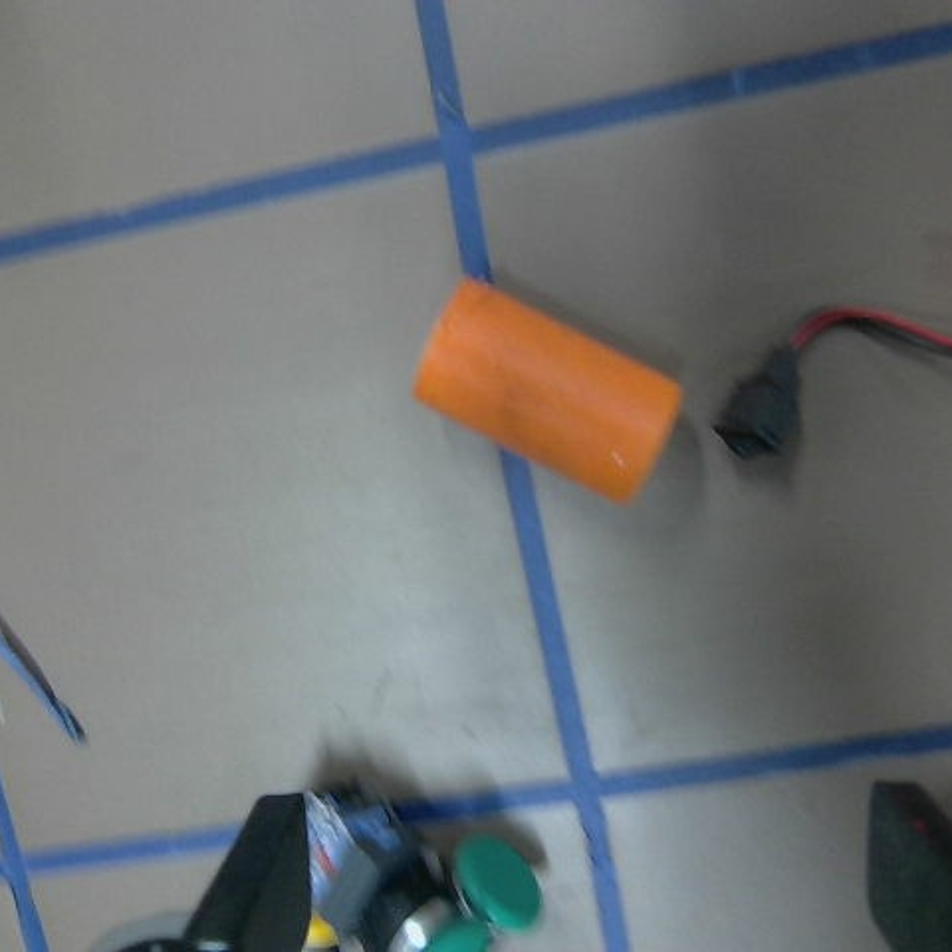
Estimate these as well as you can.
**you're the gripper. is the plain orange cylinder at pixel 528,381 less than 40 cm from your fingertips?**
yes

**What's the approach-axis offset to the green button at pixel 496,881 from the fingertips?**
16.6 cm in the pointing direction.

